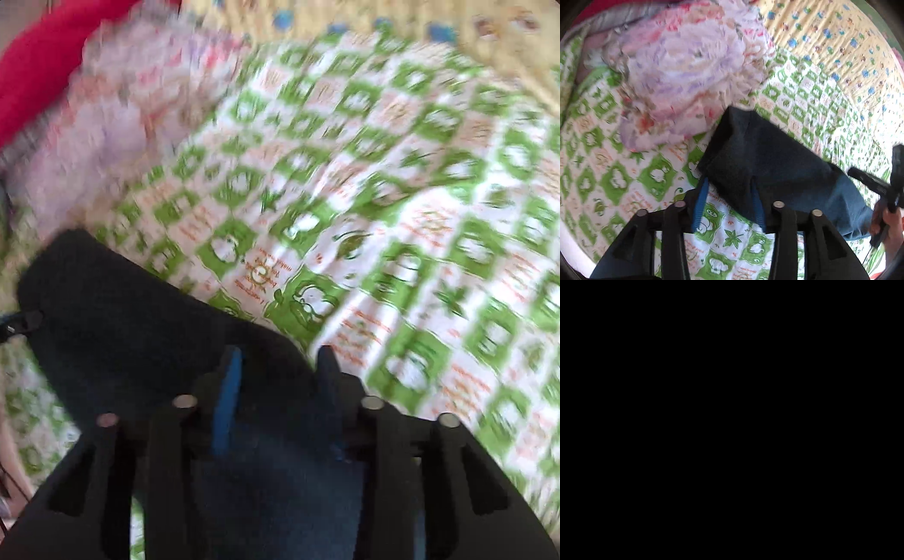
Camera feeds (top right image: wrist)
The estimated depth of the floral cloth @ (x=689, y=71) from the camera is 0.158 meters.
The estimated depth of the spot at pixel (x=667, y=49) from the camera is 0.135 meters.
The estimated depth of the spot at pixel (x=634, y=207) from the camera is 0.109 meters.
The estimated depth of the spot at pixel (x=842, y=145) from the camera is 0.294 meters.
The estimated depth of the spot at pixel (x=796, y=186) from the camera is 0.165 meters.
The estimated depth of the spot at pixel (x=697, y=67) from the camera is 0.165 meters.
